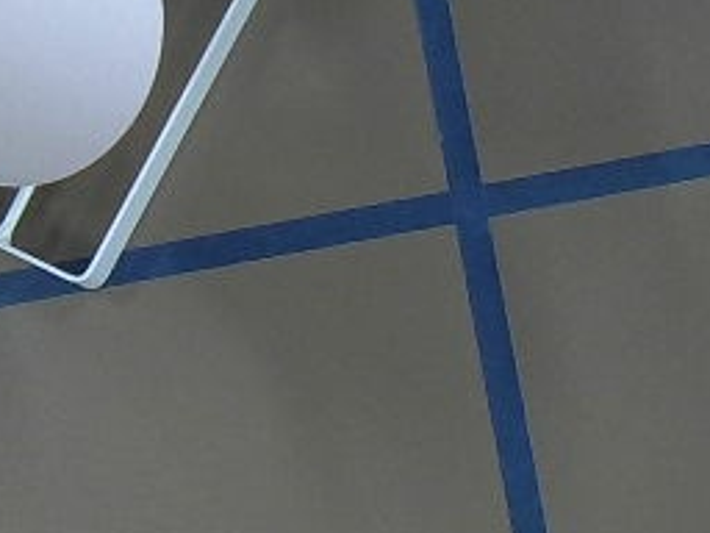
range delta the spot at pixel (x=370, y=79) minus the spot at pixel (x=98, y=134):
89 millimeters.
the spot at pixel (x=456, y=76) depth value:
386 millimeters.
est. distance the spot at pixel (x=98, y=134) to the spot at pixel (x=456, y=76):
126 millimeters.
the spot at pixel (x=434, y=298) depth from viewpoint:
376 millimeters.
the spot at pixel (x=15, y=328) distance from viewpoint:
387 millimeters.
